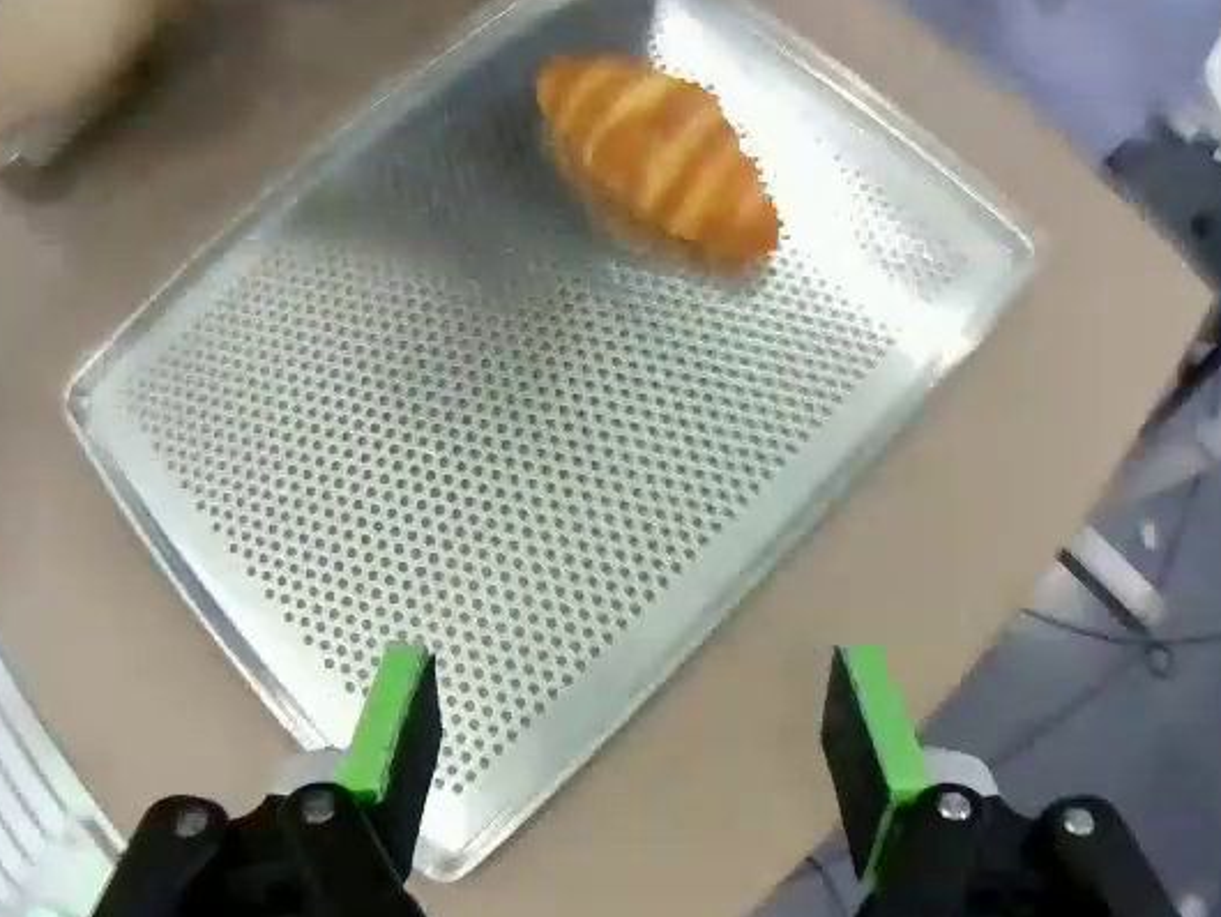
gripper opening for the croissant seen at (646, 137) (cm)	7.0
camera-to-perforated metal tray seen at (415, 411) distance (cm)	36.7
camera-to-croissant seen at (646, 137) distance (cm)	35.0
the croissant seen at (646, 137) / the perforated metal tray seen at (415, 411) distance (cm)	15.9
